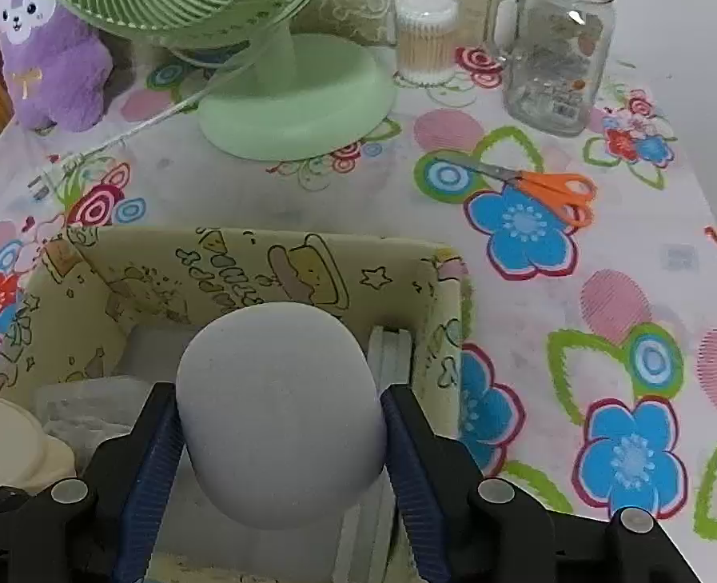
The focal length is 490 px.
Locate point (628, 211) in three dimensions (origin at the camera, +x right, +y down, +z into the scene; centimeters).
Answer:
(20.7, -5.7, 33.0)

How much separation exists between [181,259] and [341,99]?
8.88 inches

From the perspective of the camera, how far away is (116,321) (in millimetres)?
260

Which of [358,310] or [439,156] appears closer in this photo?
[358,310]

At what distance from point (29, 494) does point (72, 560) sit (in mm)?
44

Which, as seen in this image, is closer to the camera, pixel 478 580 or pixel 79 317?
pixel 478 580

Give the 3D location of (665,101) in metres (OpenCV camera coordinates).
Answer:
(0.385, -0.220, 0.484)

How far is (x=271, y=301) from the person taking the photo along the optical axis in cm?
23.7

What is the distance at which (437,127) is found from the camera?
38.2 cm

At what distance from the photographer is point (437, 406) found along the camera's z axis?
0.168m

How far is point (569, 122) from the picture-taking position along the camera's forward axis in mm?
354

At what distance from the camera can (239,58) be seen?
41.7 centimetres

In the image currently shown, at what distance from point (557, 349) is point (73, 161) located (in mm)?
423

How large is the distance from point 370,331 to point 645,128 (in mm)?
337

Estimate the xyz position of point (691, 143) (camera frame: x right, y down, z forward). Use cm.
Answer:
(45.7, -18.7, 52.9)

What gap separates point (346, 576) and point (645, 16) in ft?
1.822

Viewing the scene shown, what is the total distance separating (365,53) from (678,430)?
389mm

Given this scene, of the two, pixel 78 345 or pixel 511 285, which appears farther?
pixel 511 285

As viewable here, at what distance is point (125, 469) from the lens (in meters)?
0.079

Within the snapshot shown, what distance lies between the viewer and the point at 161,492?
0.090 meters

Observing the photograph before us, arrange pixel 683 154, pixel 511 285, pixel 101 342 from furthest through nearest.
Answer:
pixel 683 154 → pixel 511 285 → pixel 101 342

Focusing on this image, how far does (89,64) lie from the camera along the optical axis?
376 millimetres

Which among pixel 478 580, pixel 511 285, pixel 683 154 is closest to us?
pixel 478 580
